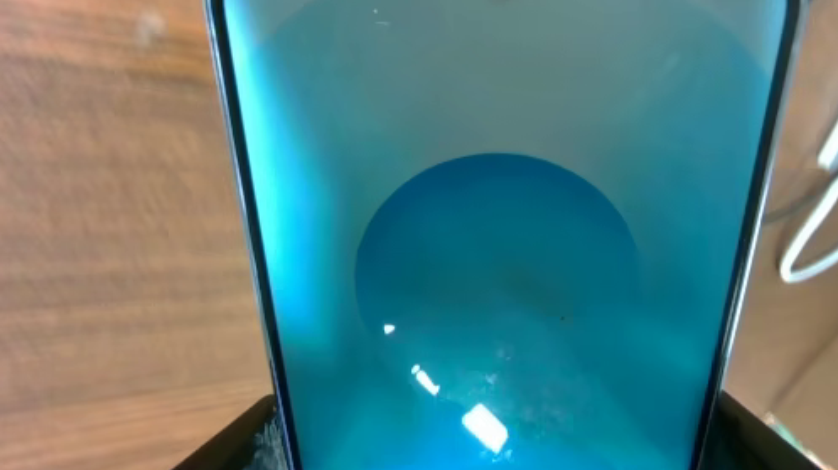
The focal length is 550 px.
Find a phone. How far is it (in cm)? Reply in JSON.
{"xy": [501, 88], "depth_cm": 7.0}
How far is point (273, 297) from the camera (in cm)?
8.0
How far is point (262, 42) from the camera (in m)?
0.067
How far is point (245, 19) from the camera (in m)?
0.066
